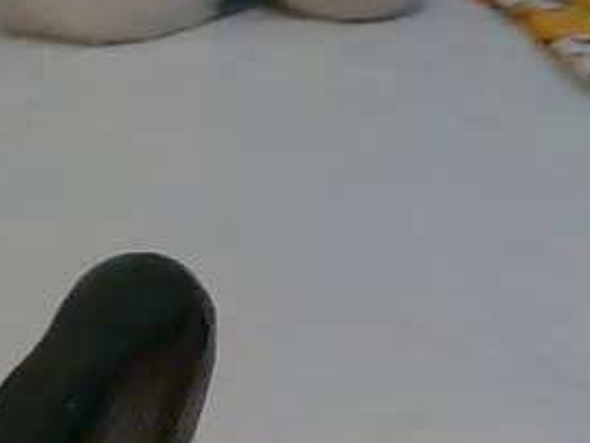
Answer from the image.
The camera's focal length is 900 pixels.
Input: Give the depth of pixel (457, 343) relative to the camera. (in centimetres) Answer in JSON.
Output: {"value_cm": 45.4}
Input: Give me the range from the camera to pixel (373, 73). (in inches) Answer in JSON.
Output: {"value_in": 32.9}
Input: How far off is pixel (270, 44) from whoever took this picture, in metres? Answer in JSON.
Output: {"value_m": 0.920}
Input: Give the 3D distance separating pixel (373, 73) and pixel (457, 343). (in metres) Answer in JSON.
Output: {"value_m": 0.430}
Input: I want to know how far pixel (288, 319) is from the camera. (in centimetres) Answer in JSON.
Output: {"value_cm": 48.3}
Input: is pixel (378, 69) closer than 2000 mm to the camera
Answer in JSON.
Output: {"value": true}
